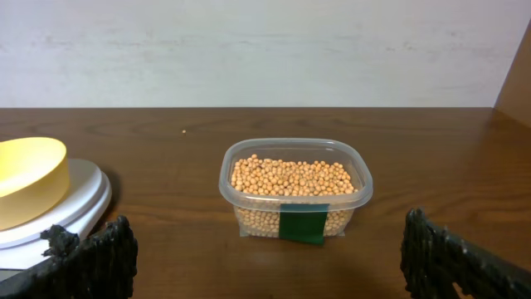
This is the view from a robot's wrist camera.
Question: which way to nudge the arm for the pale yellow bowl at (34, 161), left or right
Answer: Left.

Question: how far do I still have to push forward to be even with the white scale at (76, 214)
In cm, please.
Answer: 15.8 cm.

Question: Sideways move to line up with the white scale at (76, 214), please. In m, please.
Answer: 0.201 m left.

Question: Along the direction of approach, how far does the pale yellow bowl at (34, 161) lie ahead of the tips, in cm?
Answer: 21.3 cm.

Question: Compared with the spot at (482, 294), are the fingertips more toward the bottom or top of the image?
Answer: Top.

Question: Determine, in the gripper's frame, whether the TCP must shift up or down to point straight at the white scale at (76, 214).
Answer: Down.

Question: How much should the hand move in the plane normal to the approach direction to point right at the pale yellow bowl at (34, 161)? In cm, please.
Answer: 27.8 cm left; 7.7 cm down.

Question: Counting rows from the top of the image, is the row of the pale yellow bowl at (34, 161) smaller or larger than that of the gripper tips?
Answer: Smaller.

